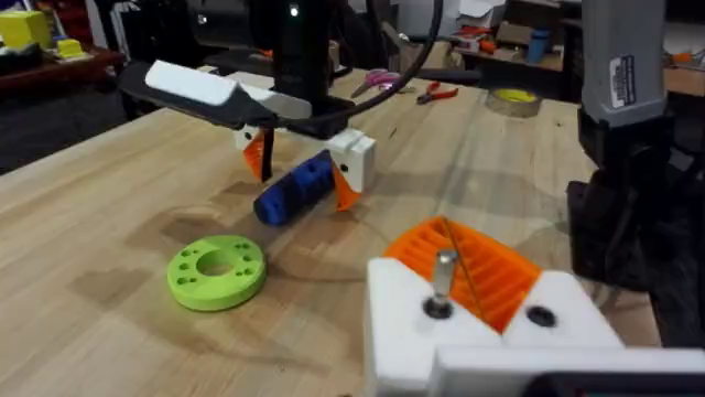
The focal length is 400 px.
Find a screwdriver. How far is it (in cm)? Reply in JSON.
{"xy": [289, 193], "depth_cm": 46.3}
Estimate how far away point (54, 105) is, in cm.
295.2
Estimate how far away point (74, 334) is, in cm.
33.0
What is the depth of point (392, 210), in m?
0.501
